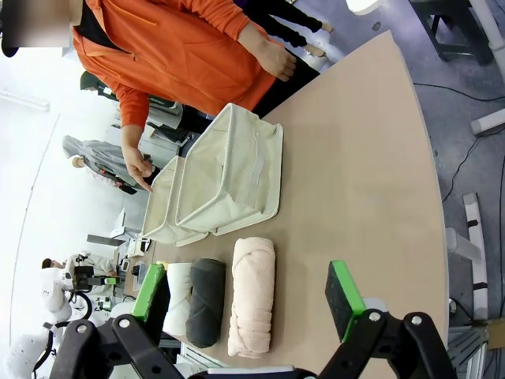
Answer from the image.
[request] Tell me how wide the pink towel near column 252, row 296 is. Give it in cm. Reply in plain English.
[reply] The estimated width of the pink towel near column 252, row 296 is 7.2 centimetres.
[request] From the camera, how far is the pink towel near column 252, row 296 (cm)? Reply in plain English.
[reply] By my estimate, the pink towel near column 252, row 296 is 46.7 centimetres from the camera.
